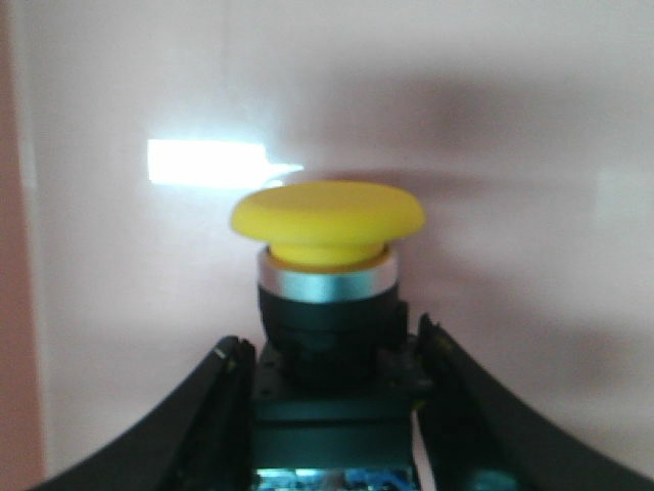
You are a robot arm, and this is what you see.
<question>Judging by depth only, is the spot at pixel [149, 335] nearer to the viewer than the button at [328, 221]? Format: JSON</question>
<answer>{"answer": false}</answer>
<question>The spot at pixel [365, 426] is how far from the camera in inches? Format: JSON</question>
<answer>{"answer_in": 3.7}</answer>
<question>Measure the straight-line distance from the spot at pixel [525, 348] to the spot at pixel [365, 426]. Measure in inches. Format: JSON</question>
<answer>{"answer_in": 3.4}</answer>
